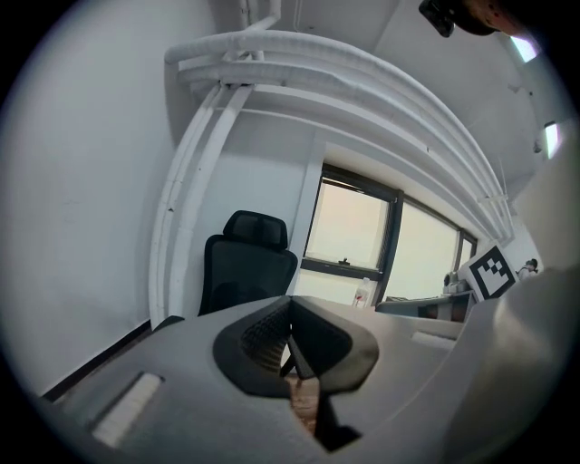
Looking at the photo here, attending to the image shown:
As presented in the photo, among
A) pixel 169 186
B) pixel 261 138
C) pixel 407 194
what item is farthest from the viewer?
pixel 407 194

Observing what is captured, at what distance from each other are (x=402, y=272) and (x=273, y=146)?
1757 mm

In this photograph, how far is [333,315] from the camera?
0.220 ft

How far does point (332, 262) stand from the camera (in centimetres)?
117.6

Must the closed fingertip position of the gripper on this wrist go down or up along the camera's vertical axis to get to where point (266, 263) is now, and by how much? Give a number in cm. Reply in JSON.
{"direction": "down", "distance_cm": 13.1}

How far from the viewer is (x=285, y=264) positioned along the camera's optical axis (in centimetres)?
77.1

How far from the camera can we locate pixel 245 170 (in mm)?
825

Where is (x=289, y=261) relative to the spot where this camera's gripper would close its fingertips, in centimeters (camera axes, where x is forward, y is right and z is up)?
(67.0, -0.4, -12.6)

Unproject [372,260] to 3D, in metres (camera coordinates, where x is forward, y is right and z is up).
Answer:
(1.228, 0.830, -0.300)

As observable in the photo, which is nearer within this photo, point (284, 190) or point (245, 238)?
point (245, 238)

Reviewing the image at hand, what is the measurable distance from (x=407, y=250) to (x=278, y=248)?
1453 mm

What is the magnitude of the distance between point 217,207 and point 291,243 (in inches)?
20.60

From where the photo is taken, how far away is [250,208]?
2.707 ft

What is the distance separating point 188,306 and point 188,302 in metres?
0.037

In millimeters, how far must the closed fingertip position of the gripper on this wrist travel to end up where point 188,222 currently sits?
708

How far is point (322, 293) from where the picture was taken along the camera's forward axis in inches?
46.59

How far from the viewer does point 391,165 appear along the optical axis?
0.884 m

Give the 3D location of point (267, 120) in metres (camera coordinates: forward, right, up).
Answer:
(0.836, -0.154, 0.812)

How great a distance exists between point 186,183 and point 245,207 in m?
0.365

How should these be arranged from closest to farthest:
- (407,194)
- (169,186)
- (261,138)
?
(169,186)
(261,138)
(407,194)

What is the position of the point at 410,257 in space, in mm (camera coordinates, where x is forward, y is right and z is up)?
(1237, 1373, -309)

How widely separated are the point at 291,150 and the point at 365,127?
2.055ft

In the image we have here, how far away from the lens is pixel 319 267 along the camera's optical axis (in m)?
1.144

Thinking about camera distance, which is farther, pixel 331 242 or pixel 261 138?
pixel 331 242

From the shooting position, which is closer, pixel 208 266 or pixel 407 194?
pixel 208 266

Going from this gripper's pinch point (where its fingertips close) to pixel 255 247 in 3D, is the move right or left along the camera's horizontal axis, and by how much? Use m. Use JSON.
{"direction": "left", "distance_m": 0.199}

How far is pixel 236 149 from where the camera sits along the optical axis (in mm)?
821
